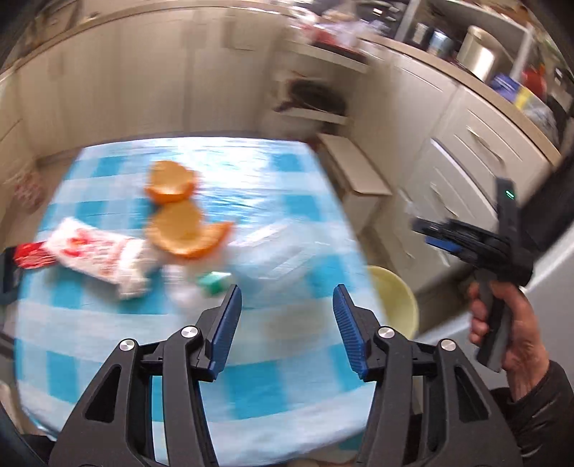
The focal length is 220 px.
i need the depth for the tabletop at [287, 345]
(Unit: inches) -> 7.8
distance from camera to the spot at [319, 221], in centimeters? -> 31.3
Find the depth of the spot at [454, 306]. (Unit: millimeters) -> 817
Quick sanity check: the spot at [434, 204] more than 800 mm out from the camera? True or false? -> false
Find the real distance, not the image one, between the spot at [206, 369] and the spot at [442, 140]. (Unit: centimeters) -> 74.5
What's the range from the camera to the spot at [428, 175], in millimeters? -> 581
